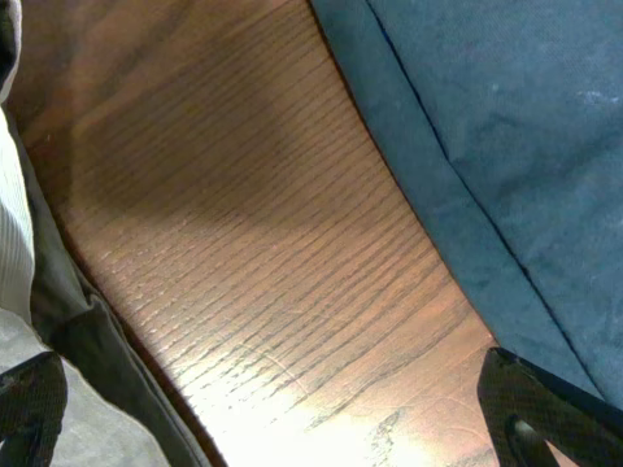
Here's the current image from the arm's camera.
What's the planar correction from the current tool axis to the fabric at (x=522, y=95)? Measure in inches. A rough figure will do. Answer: right by 4 inches and up by 2 inches
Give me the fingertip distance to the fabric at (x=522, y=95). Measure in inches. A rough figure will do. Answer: 7 inches
